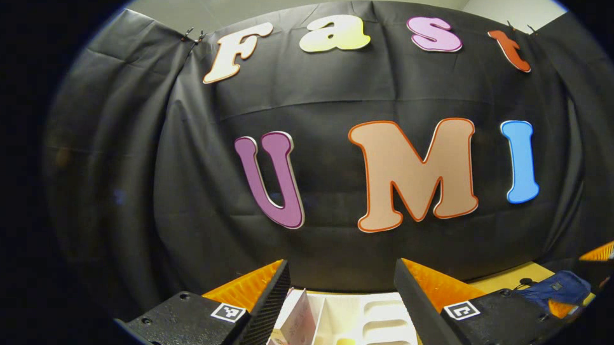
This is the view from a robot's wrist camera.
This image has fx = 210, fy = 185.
- Which of the two, pixel (448,150) or pixel (447,297), is further from the camera?
- pixel (448,150)
- What depth would a depth sensor at the camera report for pixel (300,203)? A rough figure will do.
- approx. 49 cm
- please estimate depth for pixel (320,211)
A rough figure will do.
- approx. 53 cm
- What's the 3D distance pixel (266,32) to pixel (496,255)? A rough figure will do.
- approx. 121 cm
